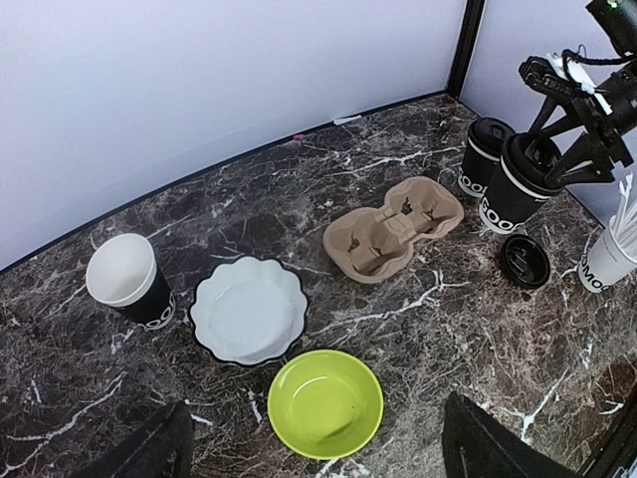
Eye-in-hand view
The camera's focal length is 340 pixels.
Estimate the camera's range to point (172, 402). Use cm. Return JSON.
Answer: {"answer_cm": 34.9}
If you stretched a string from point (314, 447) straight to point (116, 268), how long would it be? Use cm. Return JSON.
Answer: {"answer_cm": 29.6}
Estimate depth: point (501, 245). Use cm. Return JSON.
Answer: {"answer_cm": 47.6}
